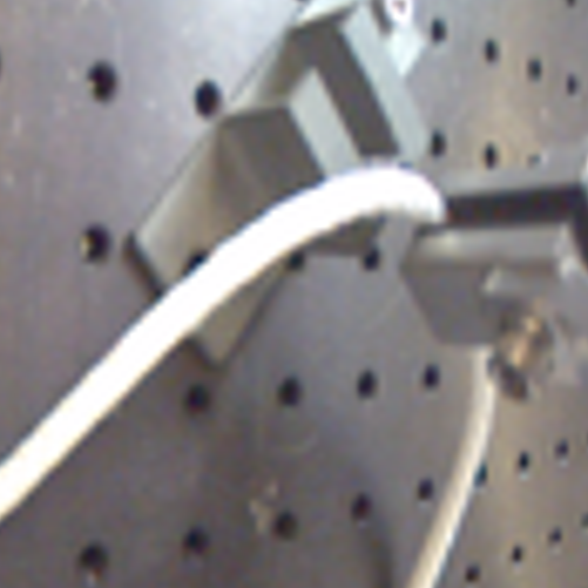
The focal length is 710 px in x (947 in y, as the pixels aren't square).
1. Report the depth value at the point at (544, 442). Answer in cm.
24.1cm.
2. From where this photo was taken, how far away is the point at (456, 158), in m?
0.204m.
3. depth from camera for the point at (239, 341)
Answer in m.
0.161m.
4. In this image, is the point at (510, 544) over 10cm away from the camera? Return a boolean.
True
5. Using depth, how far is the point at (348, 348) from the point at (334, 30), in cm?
6.4cm.
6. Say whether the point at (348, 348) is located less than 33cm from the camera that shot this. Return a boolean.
True
